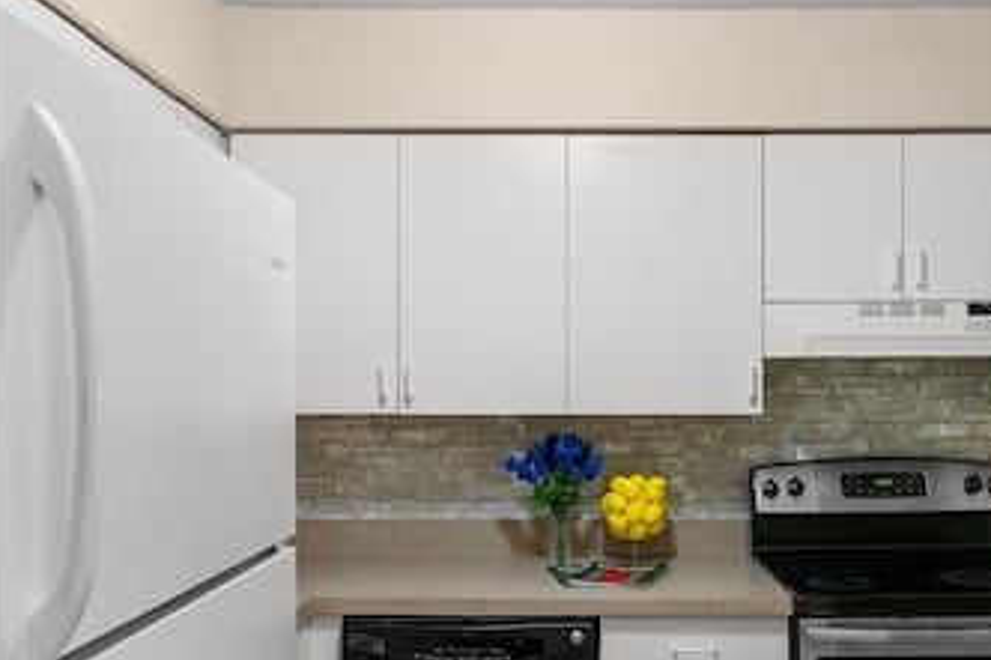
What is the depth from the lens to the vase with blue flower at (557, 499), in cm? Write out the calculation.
Opposite edges: (511, 451), (569, 569)
Physical size across the view ≈ 34.5 cm
Apparent size = sqrt((569 - 511)^2 + (569 - 451)^2) = 131 px
Focal length ≈ 1210 px
Depth = focal length * physical size / apparent size = 1210 * 34.5 / 131 = 318.7 cm
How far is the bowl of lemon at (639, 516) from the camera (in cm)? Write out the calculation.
Opposite edges: (634, 472), (634, 561)
Physical size across the view ≈ 23.5 cm
Apparent size = 561 - 472 = 89 px
Depth = focal length * physical size / apparent size = 1210 * 23.5 / 89 = 319.5 cm
